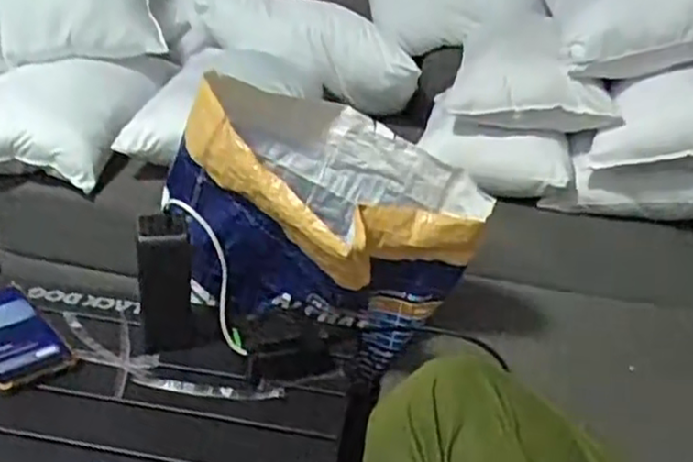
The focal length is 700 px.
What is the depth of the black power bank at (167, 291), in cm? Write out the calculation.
Edges: (161, 212), (169, 351)
True size: about 13.8 cm
Apparent size = sqrt((169 - 161)^2 + (351 - 212)^2) = 139 px
Depth = focal length * true size / apparent size = 700 * 13.8 / 139 = 69.5 cm
